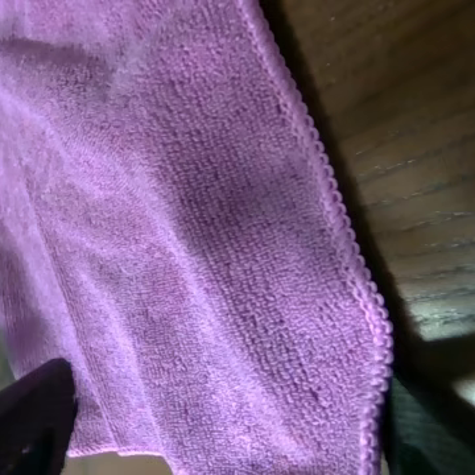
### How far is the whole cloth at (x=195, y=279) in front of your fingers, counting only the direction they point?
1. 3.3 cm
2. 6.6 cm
1.

